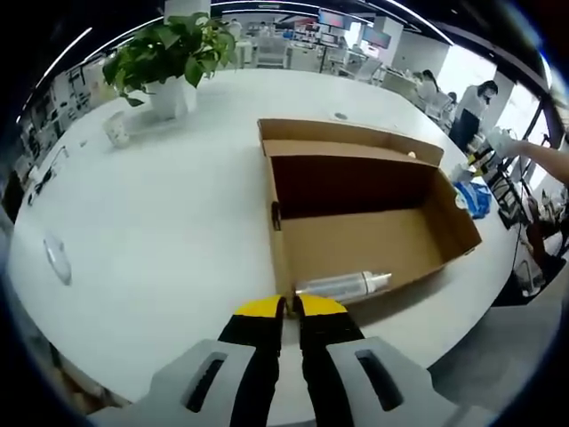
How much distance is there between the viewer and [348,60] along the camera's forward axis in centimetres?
342.6

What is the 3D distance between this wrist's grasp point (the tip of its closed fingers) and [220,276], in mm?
113

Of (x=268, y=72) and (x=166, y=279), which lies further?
(x=268, y=72)

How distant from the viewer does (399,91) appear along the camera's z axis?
274.2 cm

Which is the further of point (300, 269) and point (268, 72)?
point (268, 72)

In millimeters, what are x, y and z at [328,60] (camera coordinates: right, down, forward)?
(926, -3770, 3477)

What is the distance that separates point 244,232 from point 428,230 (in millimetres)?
313

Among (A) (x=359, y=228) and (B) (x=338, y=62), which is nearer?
(A) (x=359, y=228)

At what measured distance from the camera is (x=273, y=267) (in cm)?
21.2

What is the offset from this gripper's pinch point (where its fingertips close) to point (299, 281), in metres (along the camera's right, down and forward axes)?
(0.012, 0.030, 0.080)

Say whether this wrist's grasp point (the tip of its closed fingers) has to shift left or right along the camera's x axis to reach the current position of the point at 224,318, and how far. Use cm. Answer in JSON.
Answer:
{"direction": "left", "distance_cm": 7.1}

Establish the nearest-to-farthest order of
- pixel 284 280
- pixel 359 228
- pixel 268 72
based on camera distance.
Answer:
1. pixel 284 280
2. pixel 359 228
3. pixel 268 72

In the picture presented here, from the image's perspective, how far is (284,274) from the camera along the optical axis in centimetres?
12.6

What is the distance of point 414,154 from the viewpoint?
1.001 ft

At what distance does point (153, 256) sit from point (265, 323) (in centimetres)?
21.0

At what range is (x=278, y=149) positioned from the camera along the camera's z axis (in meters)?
0.286

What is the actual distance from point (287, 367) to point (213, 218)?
8.25 inches

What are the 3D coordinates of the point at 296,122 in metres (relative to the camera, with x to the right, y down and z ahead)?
(0.010, -0.166, 0.321)

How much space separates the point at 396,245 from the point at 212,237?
26.1cm

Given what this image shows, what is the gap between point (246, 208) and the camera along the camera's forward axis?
0.259 metres

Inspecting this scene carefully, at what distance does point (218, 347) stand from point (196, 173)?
0.963 ft

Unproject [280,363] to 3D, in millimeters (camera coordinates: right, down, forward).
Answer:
(-11, 160, 150)

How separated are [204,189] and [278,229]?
177 mm

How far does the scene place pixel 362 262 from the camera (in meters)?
0.227

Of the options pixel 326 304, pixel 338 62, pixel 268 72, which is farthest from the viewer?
pixel 338 62

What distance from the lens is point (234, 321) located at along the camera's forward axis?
0.245ft

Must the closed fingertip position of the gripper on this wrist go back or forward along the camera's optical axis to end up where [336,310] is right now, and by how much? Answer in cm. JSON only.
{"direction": "back", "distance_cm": 3.9}
